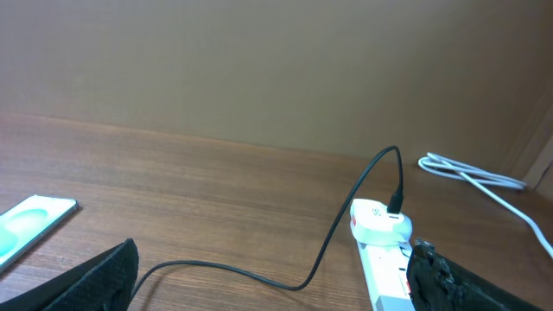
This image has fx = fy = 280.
The distance from the fingertips to the white adapter is twenty-seven centimetres.
The distance from the fingertips to the phone is thirty-nine centimetres.
